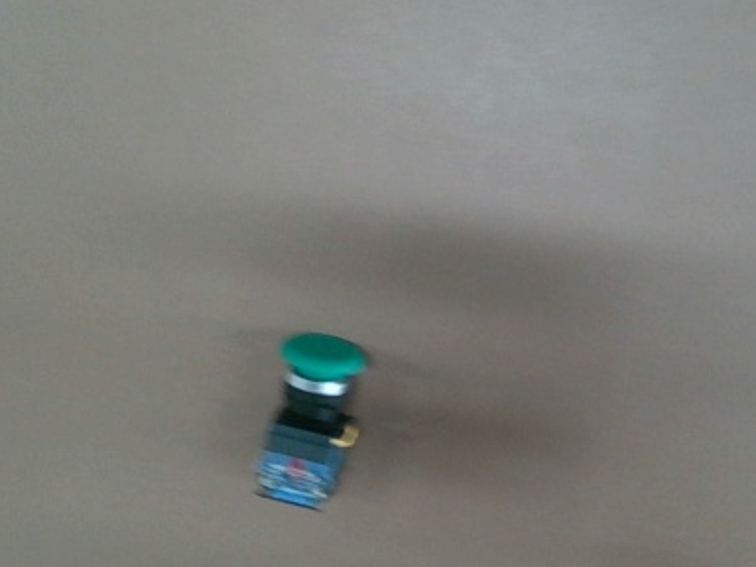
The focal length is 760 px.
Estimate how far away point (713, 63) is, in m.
0.334
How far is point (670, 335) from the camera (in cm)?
36.2
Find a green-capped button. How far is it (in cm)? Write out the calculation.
Position in the image: (323, 357)
Edges: (282, 357), (365, 357)
Apparent size = 365 − 282 = 83 px
Actual size ≈ 3.8 cm
Depth = focal length × actual size ÷ apparent size = 760 × 3.8 ÷ 83 = 34.8 cm
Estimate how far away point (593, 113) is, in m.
0.342
